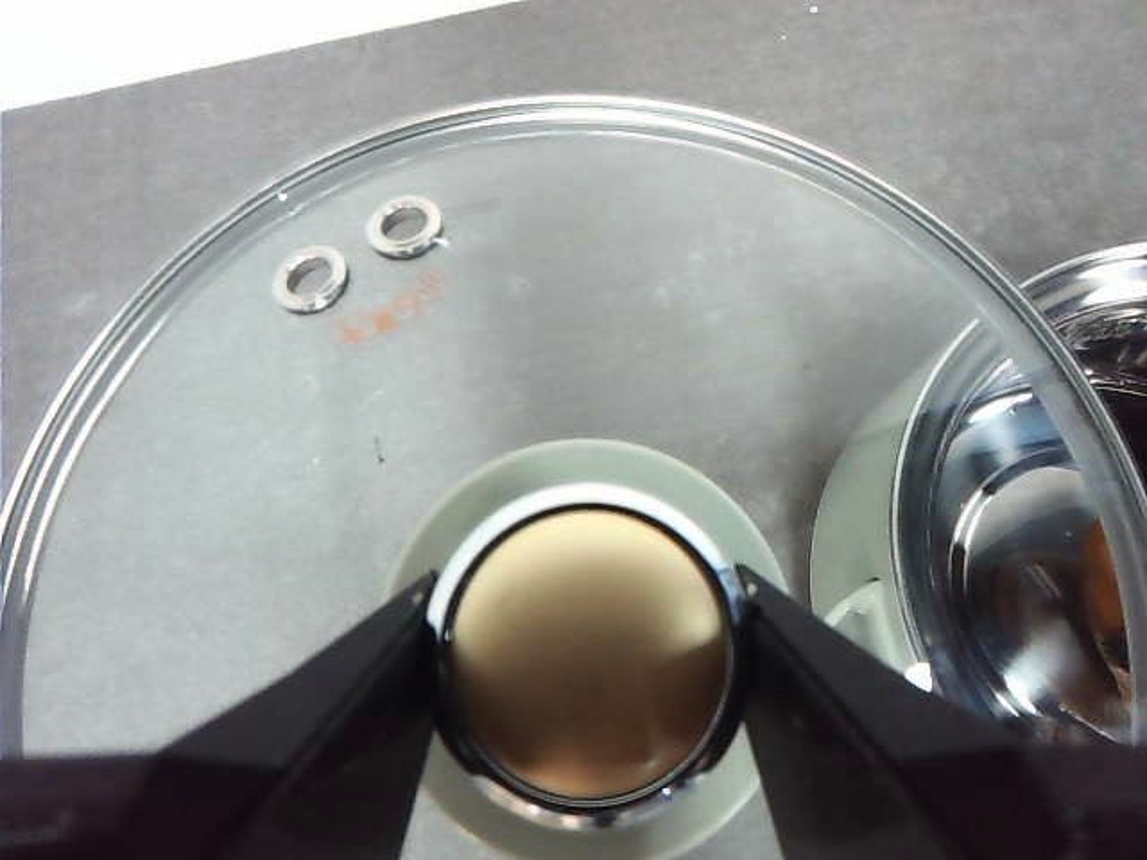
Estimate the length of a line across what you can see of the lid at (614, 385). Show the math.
Physical size ≈ 22.0 cm
Edge pixels: (23, 466), (1049, 327)
Size in the image = √((1049 − 23)² + (466 − 327)²) = 1035 px
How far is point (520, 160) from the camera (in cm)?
50.2
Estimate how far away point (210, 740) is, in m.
0.081
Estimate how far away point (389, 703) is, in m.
0.097
